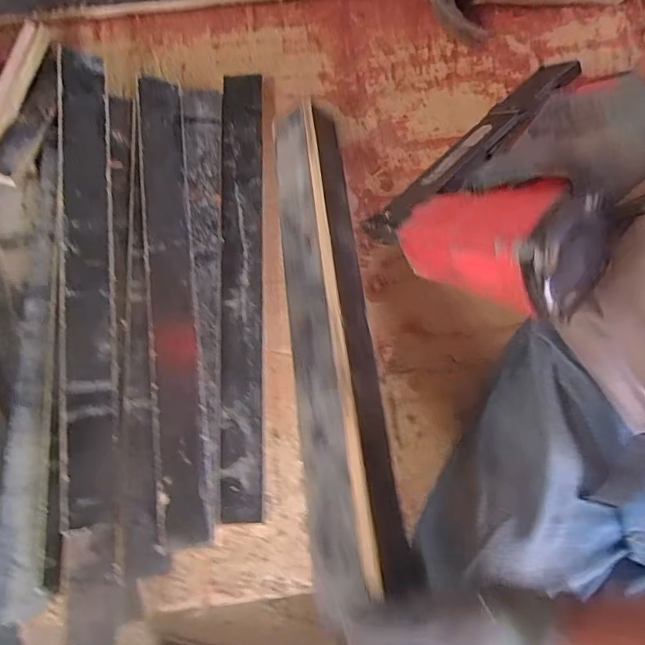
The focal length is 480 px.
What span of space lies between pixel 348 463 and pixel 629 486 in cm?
22.6

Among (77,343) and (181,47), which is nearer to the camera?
(77,343)

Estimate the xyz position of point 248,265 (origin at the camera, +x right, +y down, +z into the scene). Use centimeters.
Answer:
(-8.1, -6.3, 52.4)

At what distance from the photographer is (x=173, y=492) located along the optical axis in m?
0.463

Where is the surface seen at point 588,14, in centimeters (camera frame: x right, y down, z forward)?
(34.0, -39.4, 60.3)

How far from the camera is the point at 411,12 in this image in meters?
0.607

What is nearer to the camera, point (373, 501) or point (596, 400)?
point (373, 501)

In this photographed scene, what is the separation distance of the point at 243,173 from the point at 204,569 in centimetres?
42.4

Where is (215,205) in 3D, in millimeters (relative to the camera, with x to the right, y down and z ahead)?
(-121, -132, 533)

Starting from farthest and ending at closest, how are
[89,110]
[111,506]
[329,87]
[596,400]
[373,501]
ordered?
[329,87], [89,110], [111,506], [596,400], [373,501]

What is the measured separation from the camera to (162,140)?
21.15 inches

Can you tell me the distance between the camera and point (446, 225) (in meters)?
0.375

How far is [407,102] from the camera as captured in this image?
578 millimetres

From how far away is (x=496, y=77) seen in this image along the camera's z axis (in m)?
0.590

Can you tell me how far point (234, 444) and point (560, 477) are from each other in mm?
303

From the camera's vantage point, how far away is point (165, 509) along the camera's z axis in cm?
45.7

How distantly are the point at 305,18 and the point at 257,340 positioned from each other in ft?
1.365

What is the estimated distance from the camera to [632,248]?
1.224 ft

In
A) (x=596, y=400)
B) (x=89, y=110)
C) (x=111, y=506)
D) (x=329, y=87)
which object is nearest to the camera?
(x=596, y=400)

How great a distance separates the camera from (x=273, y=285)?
0.528 meters

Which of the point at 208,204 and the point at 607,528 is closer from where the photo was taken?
the point at 607,528

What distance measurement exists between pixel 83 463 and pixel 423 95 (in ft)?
1.822

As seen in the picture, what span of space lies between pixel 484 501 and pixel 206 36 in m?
0.610
